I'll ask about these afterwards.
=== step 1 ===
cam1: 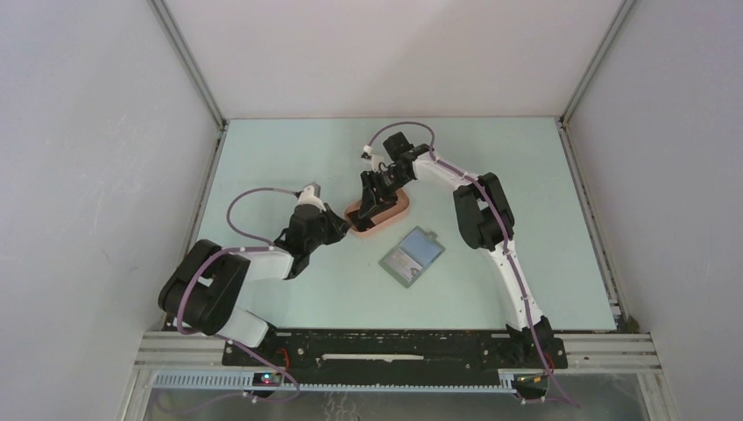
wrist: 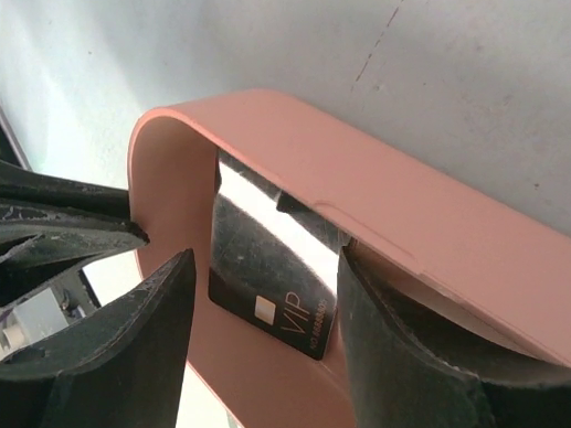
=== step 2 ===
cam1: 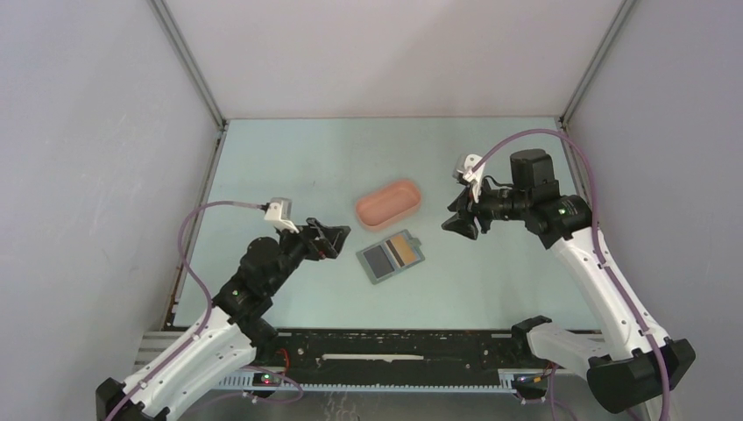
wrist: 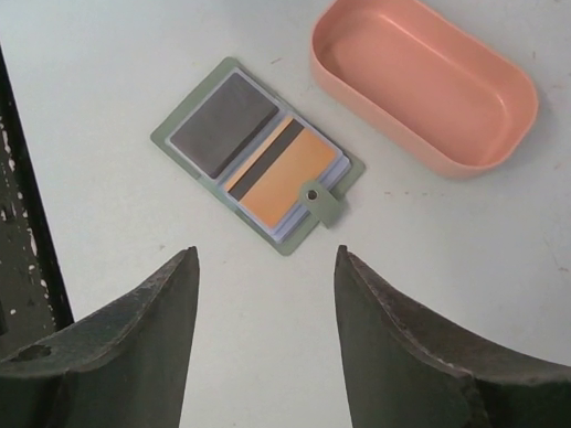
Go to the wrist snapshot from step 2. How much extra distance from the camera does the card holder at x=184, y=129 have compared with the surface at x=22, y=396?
Around 36.9 cm deeper.
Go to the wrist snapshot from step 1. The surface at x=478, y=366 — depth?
6.7 cm or so.
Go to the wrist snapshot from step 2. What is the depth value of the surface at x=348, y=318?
12.2 cm, roughly.
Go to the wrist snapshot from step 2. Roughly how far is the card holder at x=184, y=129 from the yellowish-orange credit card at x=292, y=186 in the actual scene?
About 10.7 cm apart.
